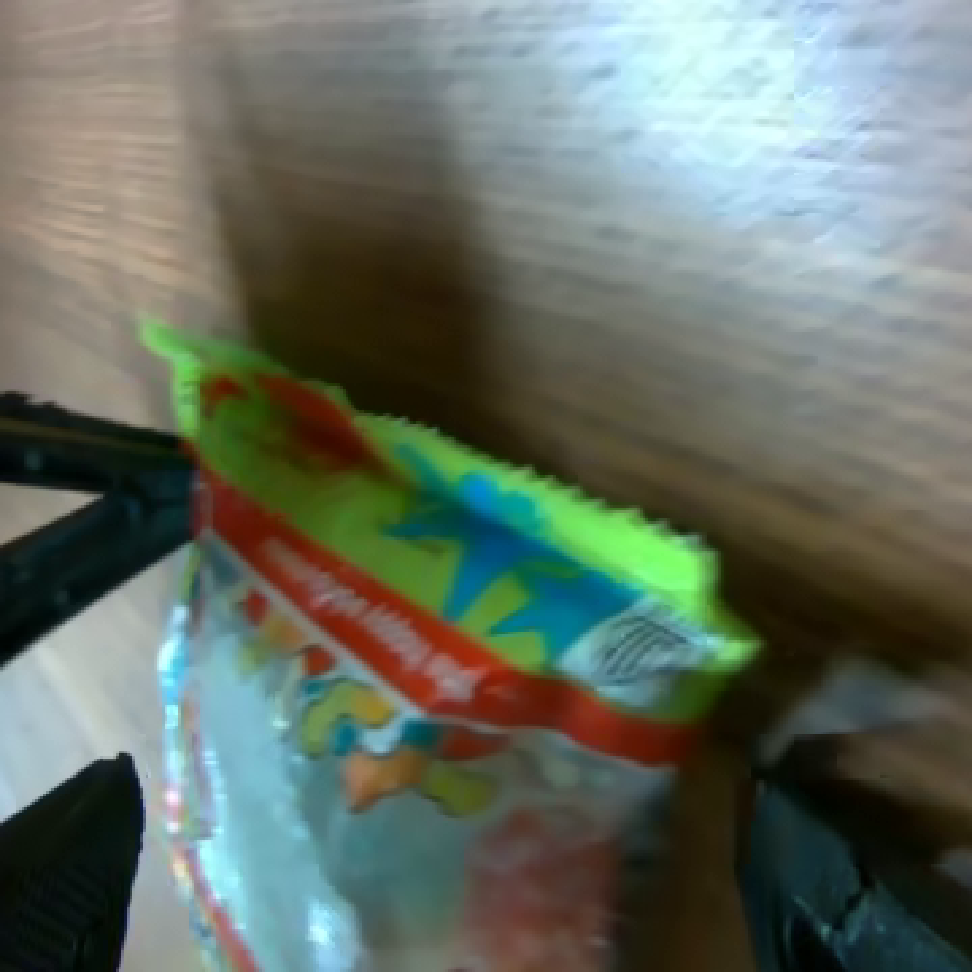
Centering the claw on the packet at [452, 652] means moving it 0 cm to the right and 1 cm up.
